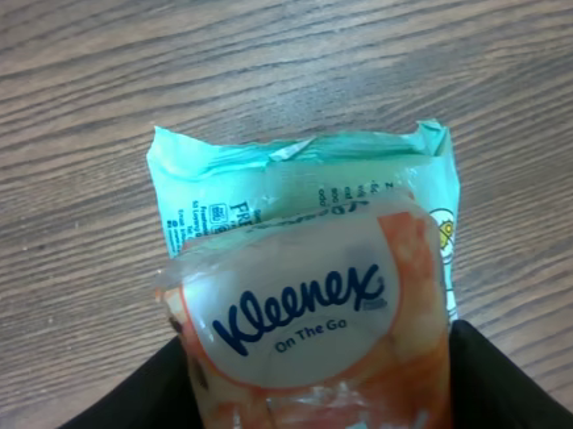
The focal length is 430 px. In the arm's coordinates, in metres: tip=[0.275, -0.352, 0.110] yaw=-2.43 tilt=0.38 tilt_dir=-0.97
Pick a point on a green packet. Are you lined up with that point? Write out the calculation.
Green packet: at (225, 186)
Spot straight below the gripper: (321, 344)
Error right in the picture ≈ -0.023 m
Error up in the picture ≈ 0.034 m
Picture right, in the arm's axes = (cos(yaw), sin(yaw)) = (cos(-2.43), sin(-2.43)) = (-0.757, -0.653)
Picture up, in the arm's axes = (-sin(yaw), cos(yaw)) = (0.653, -0.757)
Move = error right × picture right + error up × picture up = -0.023 × (-0.757, -0.653) + 0.034 × (0.653, -0.757) = (0.040, -0.011) m
New position = tip + move = (0.275, -0.352) + (0.040, -0.011) = (0.315, -0.363) m
Length of the move = √(0.040² + (-0.011)²) = 0.041 m
Lined up (within 0.02 m)? 0.041 ≥ 0.02, so no
